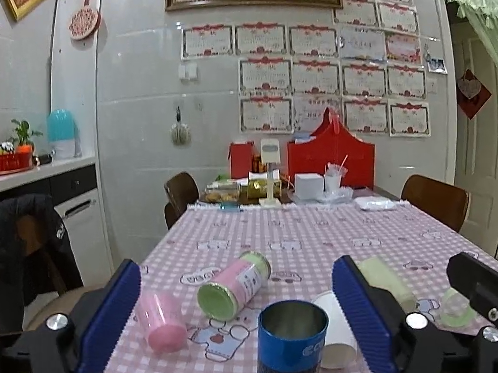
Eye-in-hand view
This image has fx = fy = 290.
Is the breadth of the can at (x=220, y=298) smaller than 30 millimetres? No
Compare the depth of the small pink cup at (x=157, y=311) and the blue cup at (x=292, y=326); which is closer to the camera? The blue cup
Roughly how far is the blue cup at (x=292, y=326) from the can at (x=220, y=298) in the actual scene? 149 millimetres
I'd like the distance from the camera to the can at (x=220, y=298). 399 millimetres
